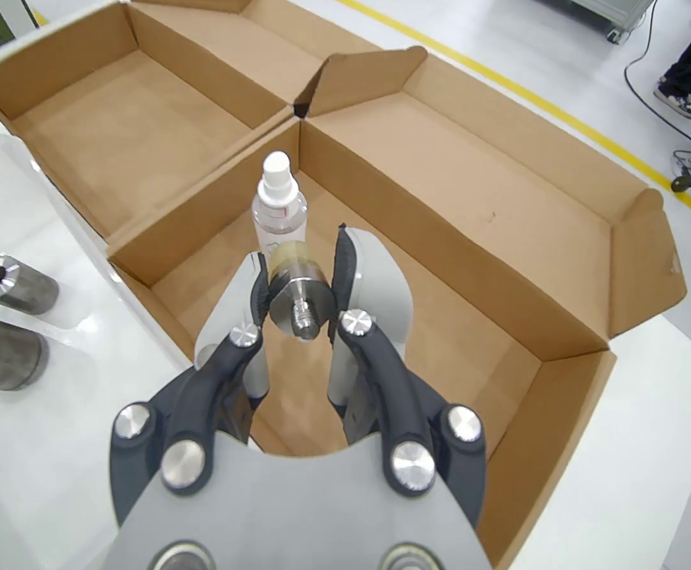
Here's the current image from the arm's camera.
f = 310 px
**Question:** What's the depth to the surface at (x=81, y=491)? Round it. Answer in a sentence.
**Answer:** The camera is separated from the surface at (x=81, y=491) by 0.21 meters.

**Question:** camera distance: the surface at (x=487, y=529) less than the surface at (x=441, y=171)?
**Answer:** Yes.

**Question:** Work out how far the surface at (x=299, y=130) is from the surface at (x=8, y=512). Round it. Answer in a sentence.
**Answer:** The surface at (x=299, y=130) and the surface at (x=8, y=512) sit about 0.39 meters from each other.

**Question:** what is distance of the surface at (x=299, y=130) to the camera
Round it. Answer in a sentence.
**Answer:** The image puts the surface at (x=299, y=130) at a depth of 0.28 meters.

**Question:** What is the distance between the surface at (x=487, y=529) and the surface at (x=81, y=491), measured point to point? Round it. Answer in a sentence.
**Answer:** The Euclidean distance from the surface at (x=487, y=529) to the surface at (x=81, y=491) measures 0.28 meters.

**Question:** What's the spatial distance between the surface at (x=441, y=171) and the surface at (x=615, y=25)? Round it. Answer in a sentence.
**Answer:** Measured point to point, the surface at (x=441, y=171) and the surface at (x=615, y=25) are 2.56 meters apart.

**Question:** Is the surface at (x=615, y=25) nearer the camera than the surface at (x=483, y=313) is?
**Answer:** No.

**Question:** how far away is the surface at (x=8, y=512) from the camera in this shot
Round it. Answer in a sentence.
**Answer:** The surface at (x=8, y=512) lies at roughly 0.20 meters from the camera.

